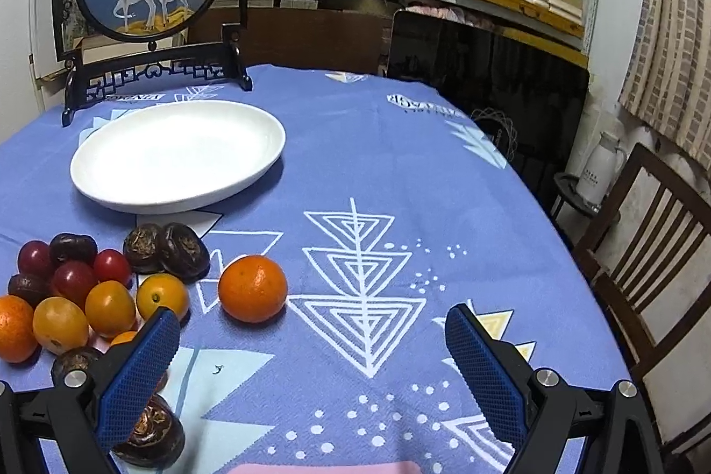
**If you cut the photo in half but wanted to keep the dark wrinkled fruit at x=150, y=433, which half would you keep, left or right?**
Left

**To slide the dark wrinkled fruit at x=150, y=433 toward the centre of the photo, which side of it should you push on, right or left?**
Left

